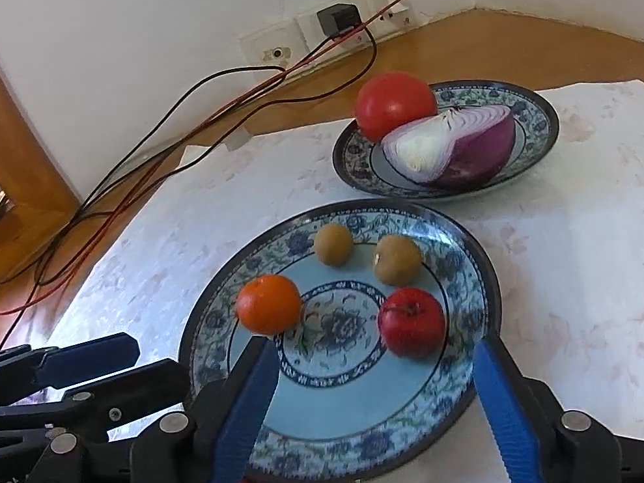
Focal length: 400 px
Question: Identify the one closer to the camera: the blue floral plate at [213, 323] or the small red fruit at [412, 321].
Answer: the small red fruit

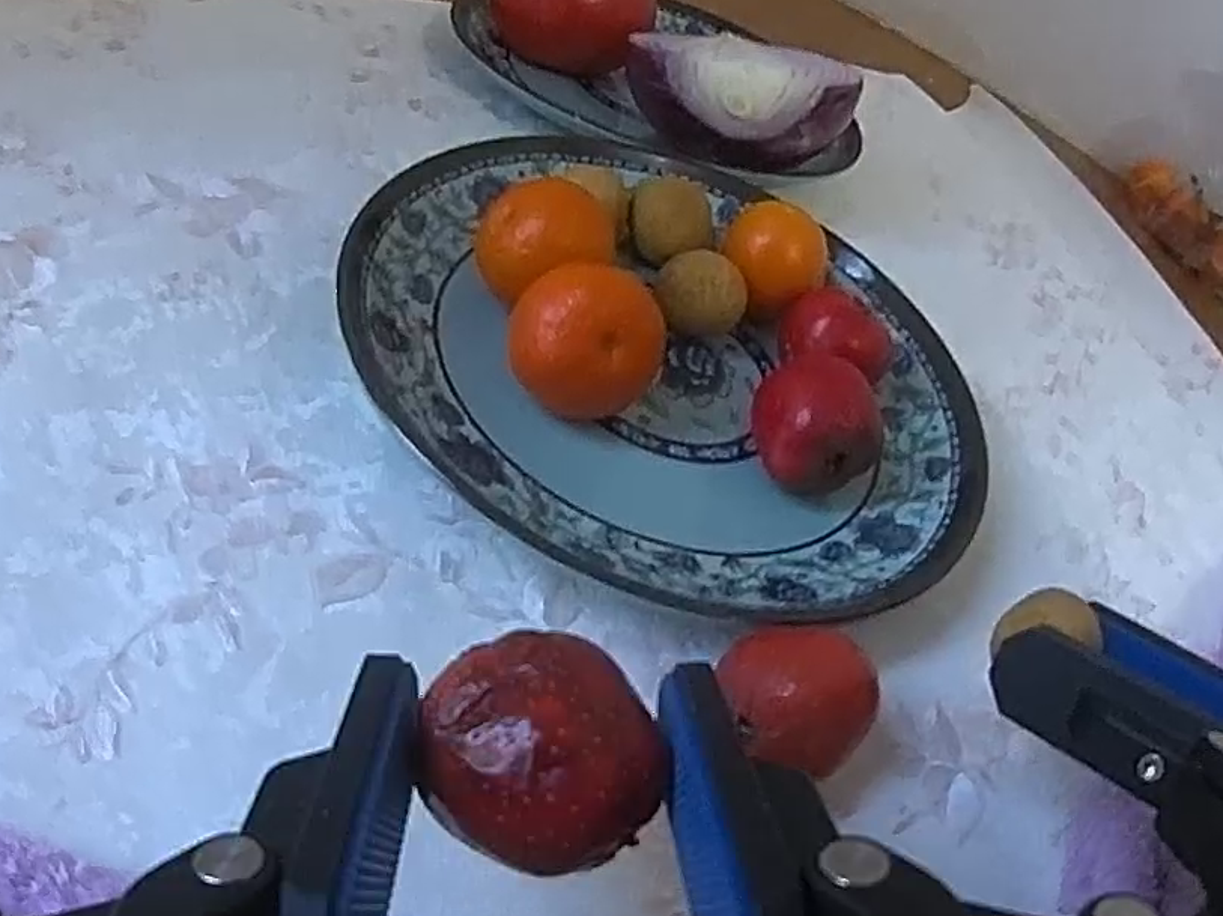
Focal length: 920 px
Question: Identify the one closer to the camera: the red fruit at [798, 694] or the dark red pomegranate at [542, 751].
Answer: the dark red pomegranate

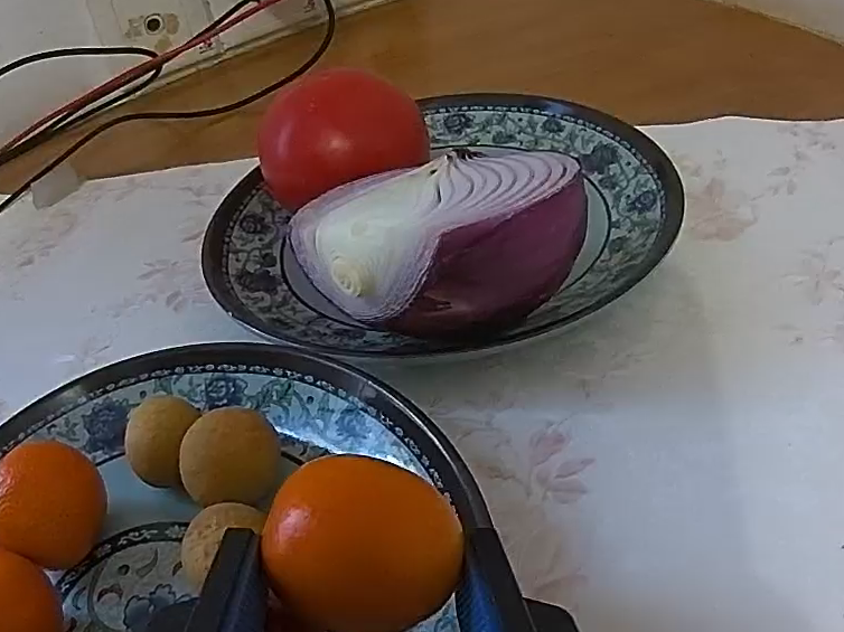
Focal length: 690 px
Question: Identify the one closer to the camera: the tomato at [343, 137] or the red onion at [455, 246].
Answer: the red onion

